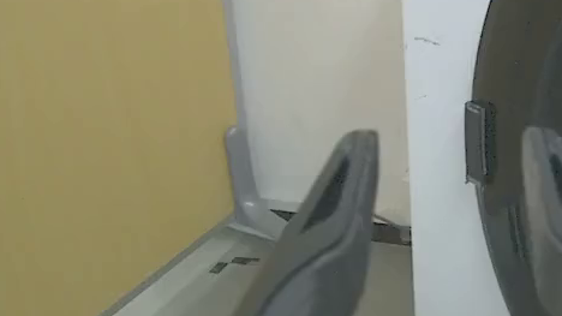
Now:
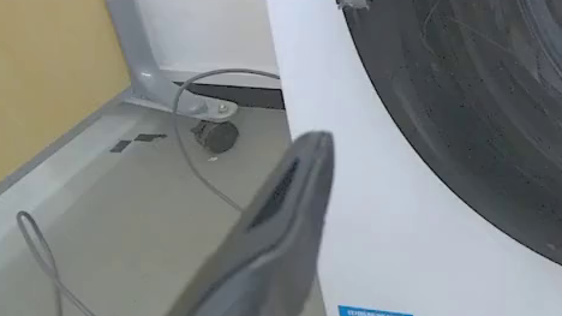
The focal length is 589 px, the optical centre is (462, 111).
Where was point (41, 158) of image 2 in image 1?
[155, 276]
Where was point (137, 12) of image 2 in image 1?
[247, 147]
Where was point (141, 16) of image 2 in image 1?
[249, 150]
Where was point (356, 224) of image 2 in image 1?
out of view
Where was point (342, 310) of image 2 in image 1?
out of view
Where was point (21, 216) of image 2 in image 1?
out of view
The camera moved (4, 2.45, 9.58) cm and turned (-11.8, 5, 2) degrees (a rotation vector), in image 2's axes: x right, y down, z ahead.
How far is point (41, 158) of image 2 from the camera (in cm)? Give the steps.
Same point in image 1: (155, 276)
Lens distortion: too large to triangulate
Estimated depth ≈ 86.6 cm
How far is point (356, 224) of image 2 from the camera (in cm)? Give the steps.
Same point in image 1: out of view, so can't triangulate
Estimated depth ≈ 46.0 cm
